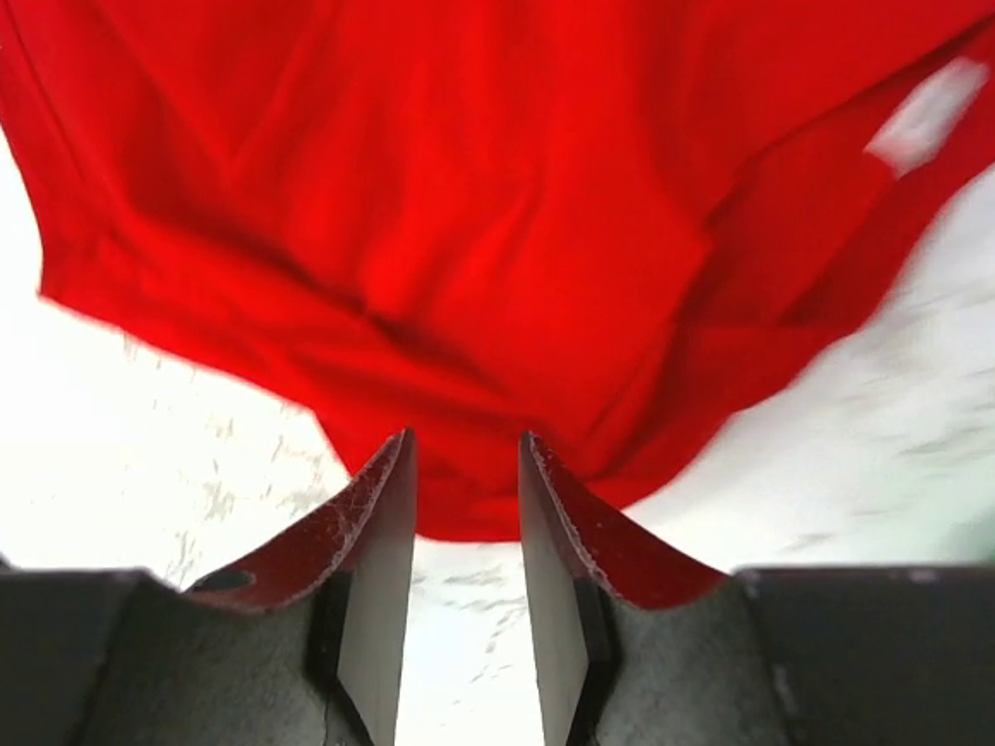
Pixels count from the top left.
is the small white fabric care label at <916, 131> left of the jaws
no
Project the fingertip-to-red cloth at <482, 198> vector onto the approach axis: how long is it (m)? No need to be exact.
0.12 metres
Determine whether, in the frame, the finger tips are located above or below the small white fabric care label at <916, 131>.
below
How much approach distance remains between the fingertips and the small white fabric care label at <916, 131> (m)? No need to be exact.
0.12 metres
